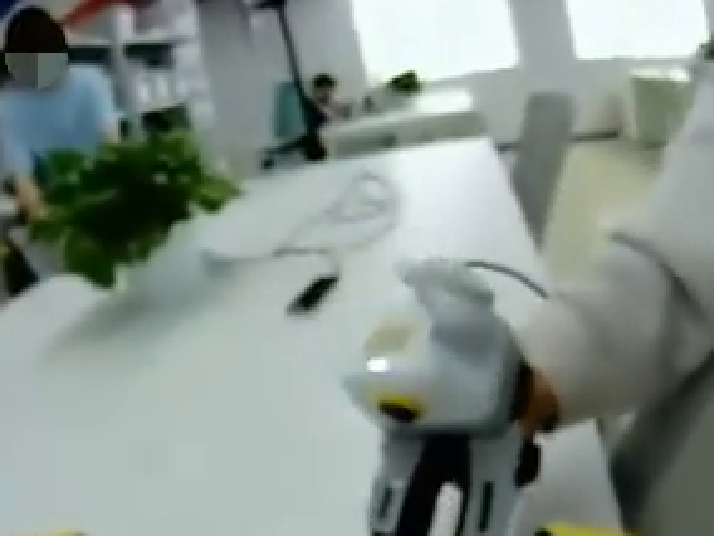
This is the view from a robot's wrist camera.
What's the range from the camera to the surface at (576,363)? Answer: 28.1 centimeters
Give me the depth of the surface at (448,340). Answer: 23.6 centimeters
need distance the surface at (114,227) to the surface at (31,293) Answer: 60.8 centimeters
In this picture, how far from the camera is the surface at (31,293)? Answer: 116.7 centimeters
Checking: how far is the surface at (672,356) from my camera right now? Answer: 28.9 centimeters
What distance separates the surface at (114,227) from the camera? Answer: 76.7 centimeters
